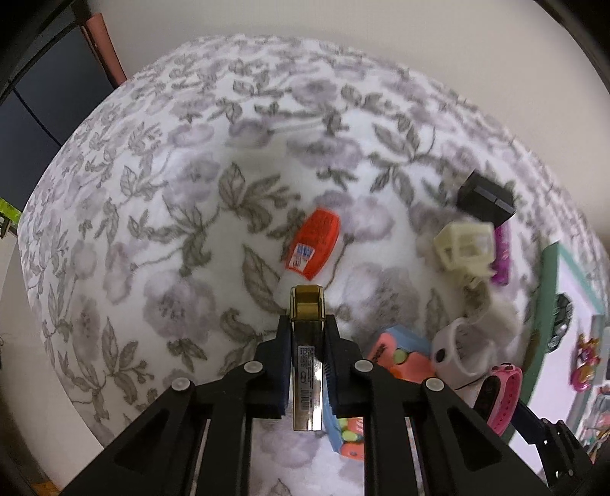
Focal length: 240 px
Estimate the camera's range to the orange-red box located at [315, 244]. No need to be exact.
From the viewpoint of this photo, the orange-red box located at [315, 244] is 6 in away.

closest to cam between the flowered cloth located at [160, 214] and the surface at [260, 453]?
Looking at the flowered cloth located at [160, 214] and the surface at [260, 453], what sits nearer the lens is the surface at [260, 453].

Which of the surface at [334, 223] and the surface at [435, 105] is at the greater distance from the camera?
Of the surface at [334, 223] and the surface at [435, 105], the one with the larger depth is the surface at [435, 105].

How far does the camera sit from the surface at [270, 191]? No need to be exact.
The camera sees the surface at [270, 191] at a depth of 8 in.

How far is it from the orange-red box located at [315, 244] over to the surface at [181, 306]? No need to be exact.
The distance separating the orange-red box located at [315, 244] and the surface at [181, 306] is roughly 5 in.

